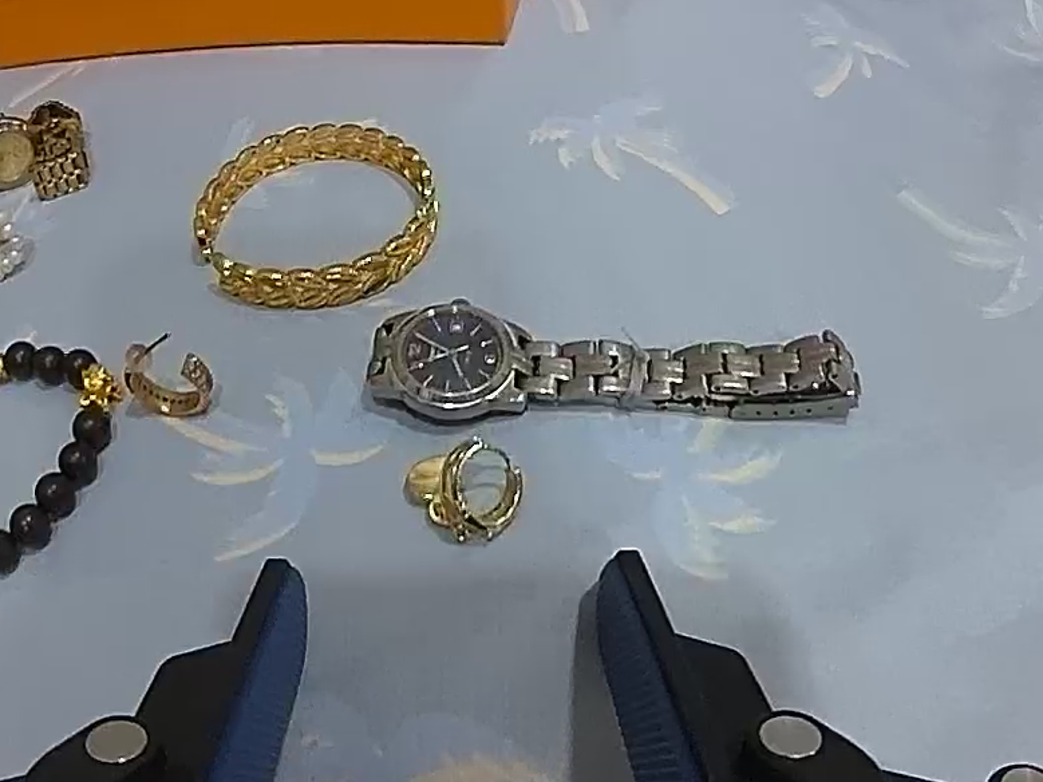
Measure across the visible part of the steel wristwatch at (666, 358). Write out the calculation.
Actual span ~ 8.9 cm
Edges: (369, 362), (849, 356)
Span in the image = sqrt((849 - 369)**2 + (362 - 356)**2) = 480 px
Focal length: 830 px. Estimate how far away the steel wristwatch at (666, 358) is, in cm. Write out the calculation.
Depth = focal length * actual span / span in the image = 830 * 8.9 / 480 = 15.4 cm
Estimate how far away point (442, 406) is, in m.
0.148
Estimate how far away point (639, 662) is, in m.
0.100
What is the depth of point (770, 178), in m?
0.190
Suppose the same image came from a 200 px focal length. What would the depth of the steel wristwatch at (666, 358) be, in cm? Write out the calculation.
Depth = focal length * actual span / span in the image = 200 * 8.9 / 480 = 3.7 cm
